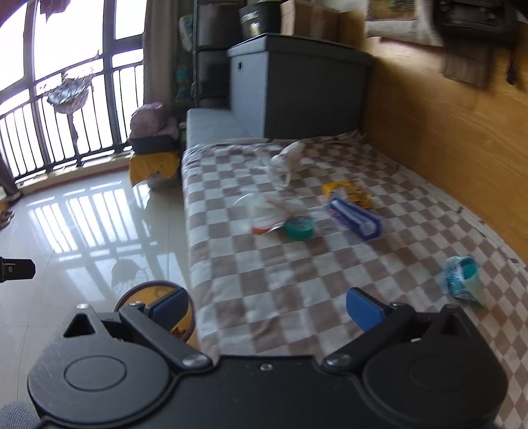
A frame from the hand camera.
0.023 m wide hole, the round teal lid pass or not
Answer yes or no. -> no
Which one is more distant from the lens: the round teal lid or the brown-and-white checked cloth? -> the round teal lid
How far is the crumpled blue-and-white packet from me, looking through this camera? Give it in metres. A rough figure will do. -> 0.27 m
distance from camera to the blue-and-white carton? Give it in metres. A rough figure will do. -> 0.40 m
